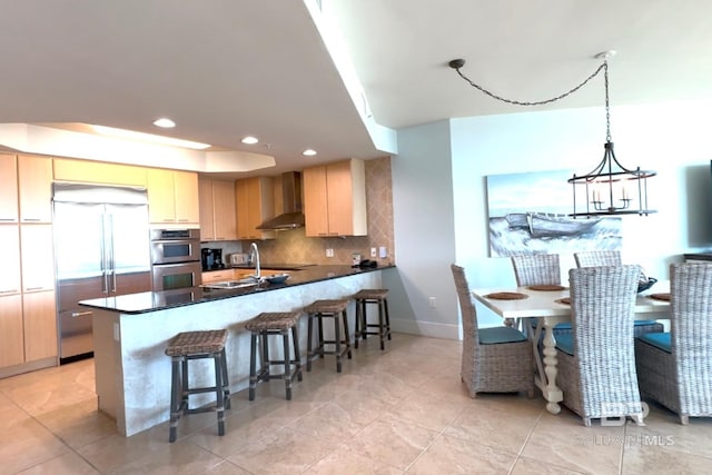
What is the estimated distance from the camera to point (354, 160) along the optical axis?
509 cm

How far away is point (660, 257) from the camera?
4.16 metres

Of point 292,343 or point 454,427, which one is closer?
point 454,427

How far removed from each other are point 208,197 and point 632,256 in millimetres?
5782

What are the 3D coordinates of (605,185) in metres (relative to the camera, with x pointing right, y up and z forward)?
(1.82, 0.38, 2.77)

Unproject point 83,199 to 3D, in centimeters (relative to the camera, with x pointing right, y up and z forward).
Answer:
(-308, 43, 429)

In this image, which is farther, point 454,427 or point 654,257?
point 654,257

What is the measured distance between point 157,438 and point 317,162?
3.71m

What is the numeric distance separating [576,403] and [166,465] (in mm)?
2582

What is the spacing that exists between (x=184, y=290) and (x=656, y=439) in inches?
141

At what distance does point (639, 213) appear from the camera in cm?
259

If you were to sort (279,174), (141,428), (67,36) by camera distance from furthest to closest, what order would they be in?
(279,174), (141,428), (67,36)

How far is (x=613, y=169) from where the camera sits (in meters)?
4.29

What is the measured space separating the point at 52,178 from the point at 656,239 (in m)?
6.61

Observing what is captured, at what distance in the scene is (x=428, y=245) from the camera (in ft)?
15.7

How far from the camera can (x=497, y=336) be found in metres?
3.01

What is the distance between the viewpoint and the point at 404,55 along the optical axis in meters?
2.86

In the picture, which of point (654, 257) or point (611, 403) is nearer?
point (611, 403)

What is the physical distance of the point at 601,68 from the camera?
322cm

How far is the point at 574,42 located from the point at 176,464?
3.85m

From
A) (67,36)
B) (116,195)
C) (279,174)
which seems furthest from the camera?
(279,174)

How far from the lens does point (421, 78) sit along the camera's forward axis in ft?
10.9

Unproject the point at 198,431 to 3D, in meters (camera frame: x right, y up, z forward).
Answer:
(-1.07, -1.32, 2.58)
